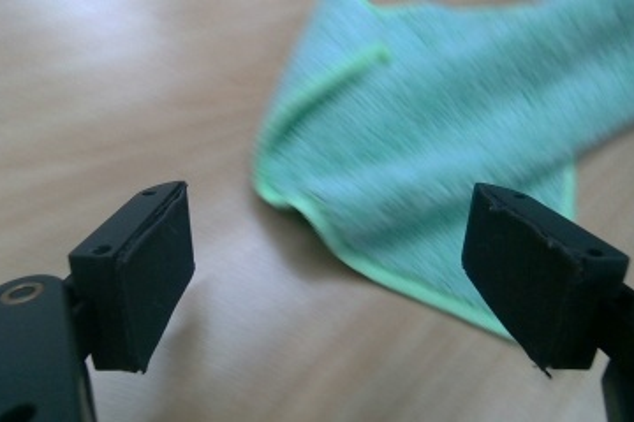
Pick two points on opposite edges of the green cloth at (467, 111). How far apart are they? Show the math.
Physical size: about 14.6 cm
Edges: (304, 30), (574, 164)
Size in the image = sqrt((574 - 304)^2 + (164 - 30)^2) = 301 px
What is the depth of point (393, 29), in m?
0.190
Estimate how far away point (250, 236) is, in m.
0.139
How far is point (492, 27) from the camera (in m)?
0.192
